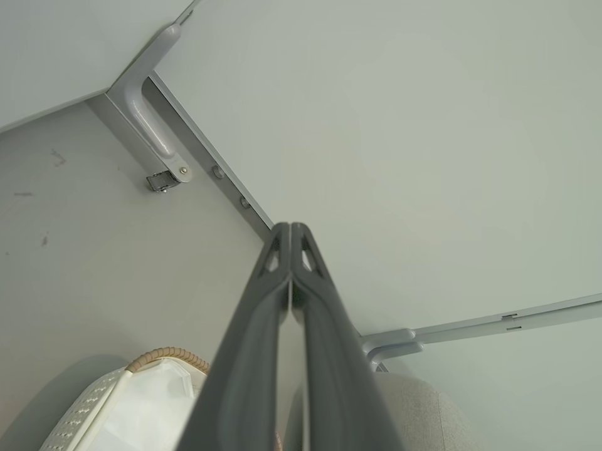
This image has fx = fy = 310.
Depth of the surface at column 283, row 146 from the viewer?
62.8 centimetres
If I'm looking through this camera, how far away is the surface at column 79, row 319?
41.4 centimetres
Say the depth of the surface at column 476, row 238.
67.2 centimetres
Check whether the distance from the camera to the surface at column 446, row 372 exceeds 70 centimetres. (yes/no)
Yes
